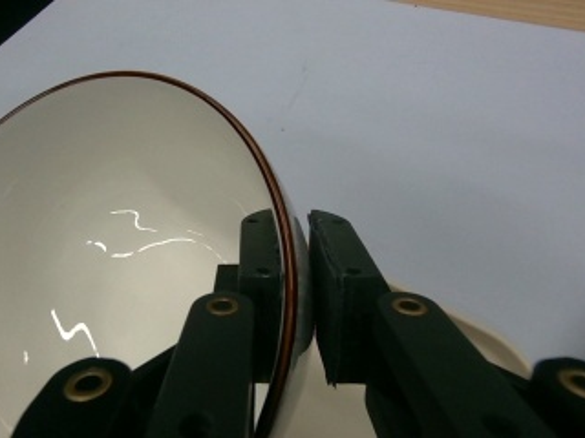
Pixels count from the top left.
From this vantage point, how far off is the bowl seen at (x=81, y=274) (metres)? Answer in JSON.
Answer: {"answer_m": 0.129}
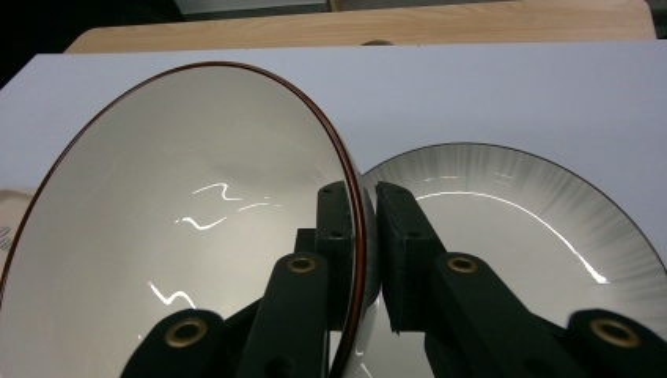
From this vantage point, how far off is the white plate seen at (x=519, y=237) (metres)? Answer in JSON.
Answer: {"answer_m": 0.202}
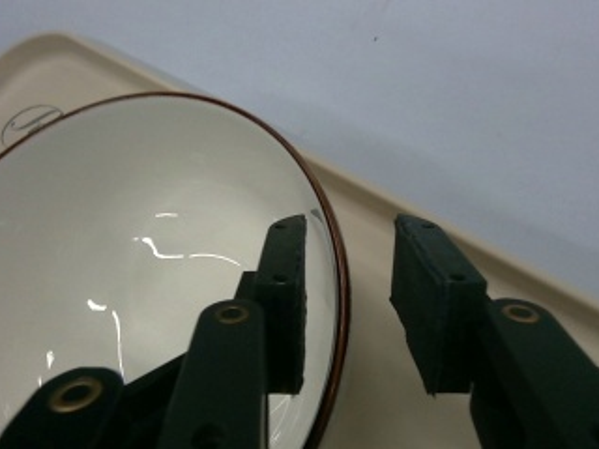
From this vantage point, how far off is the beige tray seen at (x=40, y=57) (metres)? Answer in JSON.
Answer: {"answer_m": 0.229}
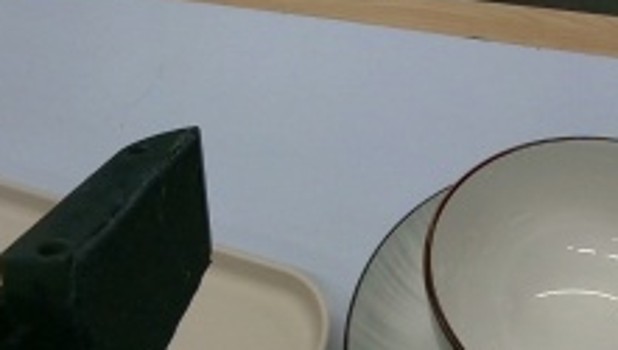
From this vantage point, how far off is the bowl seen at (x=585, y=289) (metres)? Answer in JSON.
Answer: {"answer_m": 0.234}
